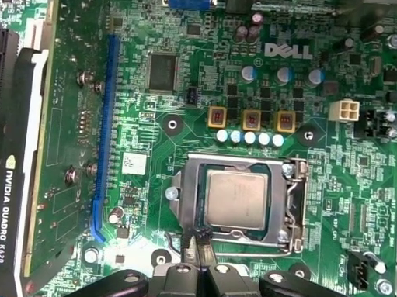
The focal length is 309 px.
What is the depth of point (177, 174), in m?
0.17
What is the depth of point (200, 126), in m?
0.17
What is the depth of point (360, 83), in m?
0.17
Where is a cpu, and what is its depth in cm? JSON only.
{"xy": [238, 197], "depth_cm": 16.4}
